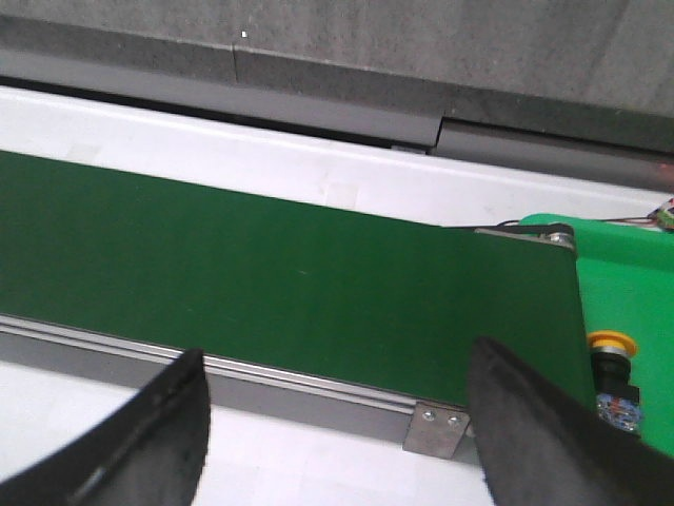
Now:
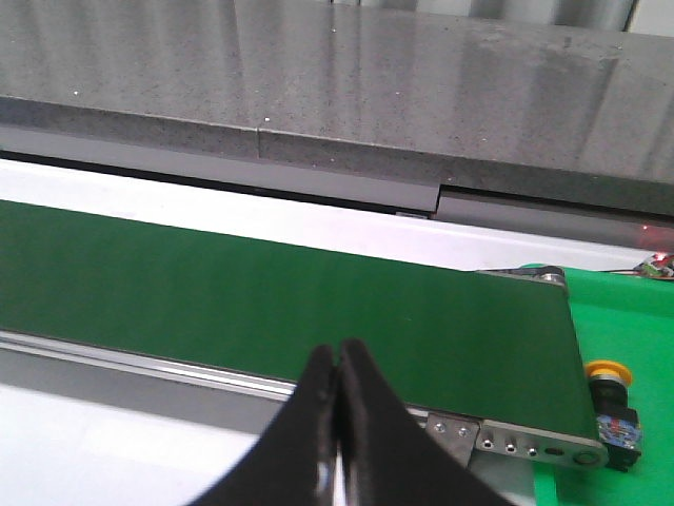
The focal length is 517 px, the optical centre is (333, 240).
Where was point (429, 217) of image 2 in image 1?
[427, 152]
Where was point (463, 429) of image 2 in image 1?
[454, 419]
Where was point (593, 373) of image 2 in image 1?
[596, 344]
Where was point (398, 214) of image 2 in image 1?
[393, 148]
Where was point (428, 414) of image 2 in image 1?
[416, 403]
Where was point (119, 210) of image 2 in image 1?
[80, 141]
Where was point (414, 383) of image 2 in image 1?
[403, 369]
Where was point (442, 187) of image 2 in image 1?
[444, 119]
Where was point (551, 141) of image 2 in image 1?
[571, 66]
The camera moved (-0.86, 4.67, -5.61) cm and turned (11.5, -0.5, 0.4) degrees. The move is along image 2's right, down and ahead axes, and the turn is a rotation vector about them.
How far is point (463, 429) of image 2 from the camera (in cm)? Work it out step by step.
Match in image 1: (454, 419)
Lens distortion: small
With the camera's turn undone = (454, 419) rotated by (-11.5, 0.5, -0.4) degrees = (473, 545)
Disparity in y = 545 - 429 = 116 px
Pixels from centre = 545 - 240 = 305 px
Depth = (focal length * move down - pixels from centre * move ahead) / disparity = (517 * 4.67 - 305 * (-5.61)) / 116 = (2414.39 - (-1711.05)) / 116 = 4125.44 / 116 = 35.6 cm
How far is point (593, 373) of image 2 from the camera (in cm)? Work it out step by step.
Match in image 1: (596, 344)
Lens distortion: small
With the camera's turn undone = (596, 344) rotated by (-11.5, 0.5, -0.4) degrees = (620, 457)
Disparity in y = 457 - 373 = 84 px
Pixels from centre = 457 - 240 = 217 px
Depth = (focal length * move down - pixels from centre * move ahead) / disparity = (517 * 4.67 - 217 * (-5.61)) / 84 = (2414.39 - (-1217.37)) / 84 = 3631.76 / 84 = 43.2 cm
